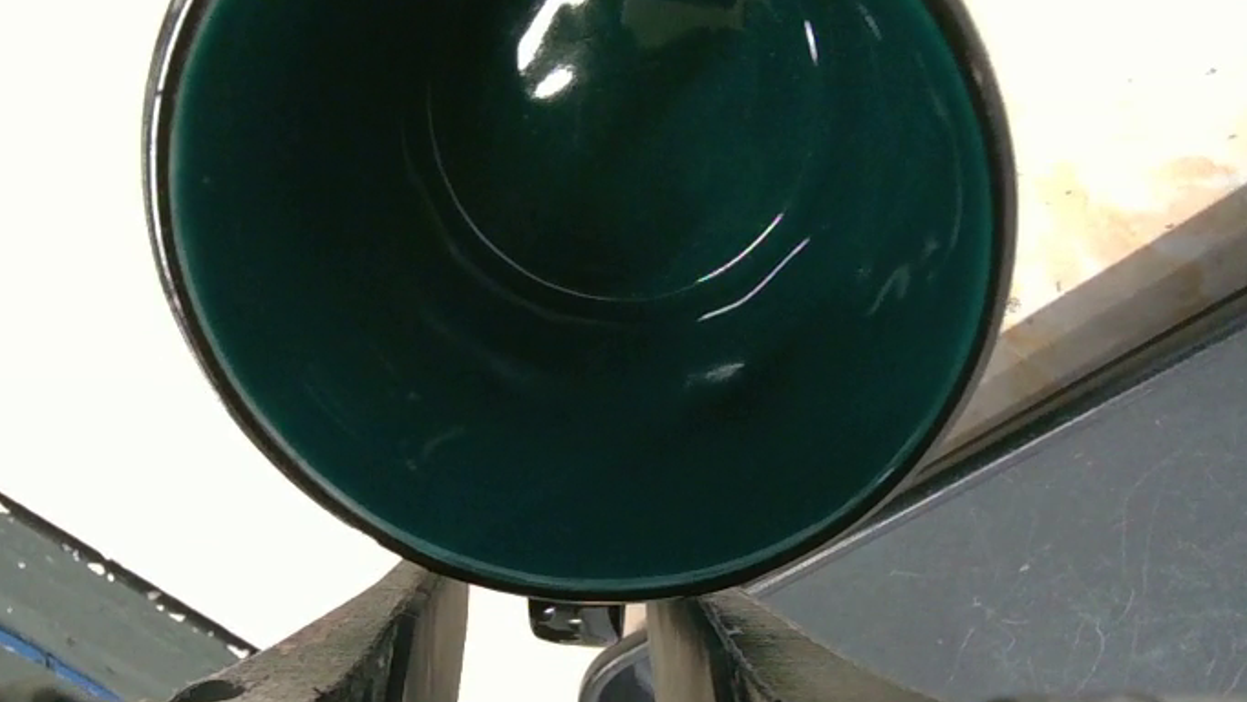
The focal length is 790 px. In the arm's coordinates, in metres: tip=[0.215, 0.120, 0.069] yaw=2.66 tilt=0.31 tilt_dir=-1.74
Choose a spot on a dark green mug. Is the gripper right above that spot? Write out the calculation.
Dark green mug: pixel (586, 225)
Where the gripper would land: (583, 386)
Error right in the image ≈ 0.003 m
Error up in the image ≈ 0.049 m
Image right, in the arm's axes = (cos(yaw), sin(yaw)) = (cos(2.66), sin(2.66)) = (-0.886, 0.463)
Image up, in the arm's axes = (-sin(yaw), cos(yaw)) = (-0.463, -0.886)
Move = error right · image right + error up · image up = 0.003 · (-0.886, 0.463) + 0.049 · (-0.463, -0.886) = (-0.025, -0.042) m
Target = tip + move = (0.215, 0.120) + (-0.025, -0.042) = (0.190, 0.078) m
Distance to move = √((-0.025)² + (-0.042)²) = 0.049 m
Lined up (within 0.02 m)? 0.049 ≥ 0.02, so no
